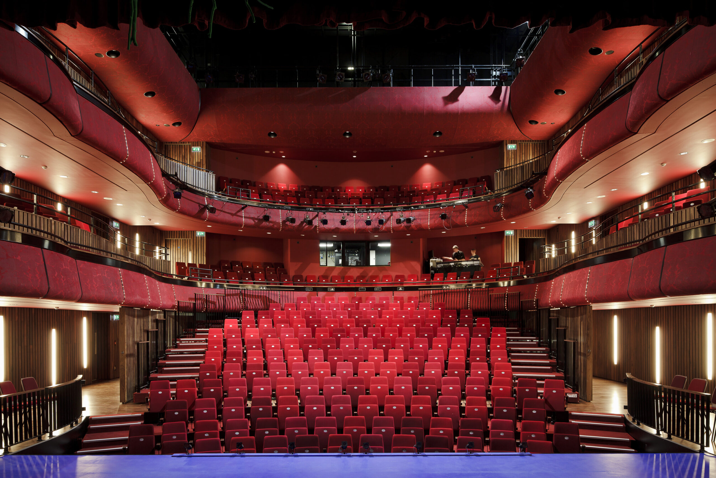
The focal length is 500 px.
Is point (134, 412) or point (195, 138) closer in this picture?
point (134, 412)

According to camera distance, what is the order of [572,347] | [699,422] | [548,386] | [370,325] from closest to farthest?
1. [699,422]
2. [548,386]
3. [572,347]
4. [370,325]

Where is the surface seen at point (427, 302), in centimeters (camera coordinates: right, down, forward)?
(199, 180, 1436)

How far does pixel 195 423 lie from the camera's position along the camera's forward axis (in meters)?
6.50

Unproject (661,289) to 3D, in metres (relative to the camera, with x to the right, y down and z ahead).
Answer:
(3.73, 0.62, 6.17)

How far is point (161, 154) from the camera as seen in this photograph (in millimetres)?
13008

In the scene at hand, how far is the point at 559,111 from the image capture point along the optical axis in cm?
1309

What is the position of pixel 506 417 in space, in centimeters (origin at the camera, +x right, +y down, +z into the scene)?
(205, 246, 692)

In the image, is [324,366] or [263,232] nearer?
[324,366]

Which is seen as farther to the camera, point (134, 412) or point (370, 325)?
point (370, 325)

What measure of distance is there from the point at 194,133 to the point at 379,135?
5511mm

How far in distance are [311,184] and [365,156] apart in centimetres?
218

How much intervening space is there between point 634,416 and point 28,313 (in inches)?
390

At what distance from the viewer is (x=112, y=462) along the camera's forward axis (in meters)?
3.42

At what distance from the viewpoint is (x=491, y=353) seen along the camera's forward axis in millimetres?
9477

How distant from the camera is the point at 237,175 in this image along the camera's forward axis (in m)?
17.0

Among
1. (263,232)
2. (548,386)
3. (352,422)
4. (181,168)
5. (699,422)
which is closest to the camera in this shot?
(699,422)

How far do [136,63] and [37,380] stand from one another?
6605 mm

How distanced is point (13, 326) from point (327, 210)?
9.05m

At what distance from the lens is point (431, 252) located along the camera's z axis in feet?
57.0

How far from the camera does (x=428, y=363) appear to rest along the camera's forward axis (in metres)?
8.47

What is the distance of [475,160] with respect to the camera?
16.8 metres

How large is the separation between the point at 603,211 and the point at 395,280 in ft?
20.0
